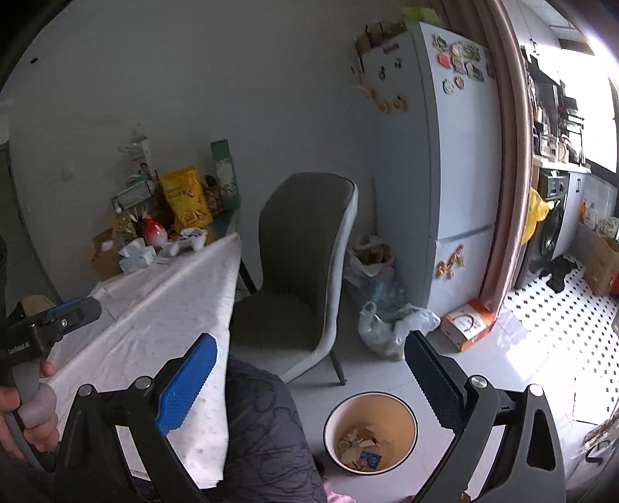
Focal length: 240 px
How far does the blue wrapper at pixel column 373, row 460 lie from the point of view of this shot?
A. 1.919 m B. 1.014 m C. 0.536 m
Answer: C
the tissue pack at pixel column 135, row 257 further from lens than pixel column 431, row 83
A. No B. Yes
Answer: B
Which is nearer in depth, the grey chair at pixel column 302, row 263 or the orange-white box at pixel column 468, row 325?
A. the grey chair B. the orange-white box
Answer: A
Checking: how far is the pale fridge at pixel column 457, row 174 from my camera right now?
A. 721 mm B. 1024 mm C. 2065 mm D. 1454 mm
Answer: A
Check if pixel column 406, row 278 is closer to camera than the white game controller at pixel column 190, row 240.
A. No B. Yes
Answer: A
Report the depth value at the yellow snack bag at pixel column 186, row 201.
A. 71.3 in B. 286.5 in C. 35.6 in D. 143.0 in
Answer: C
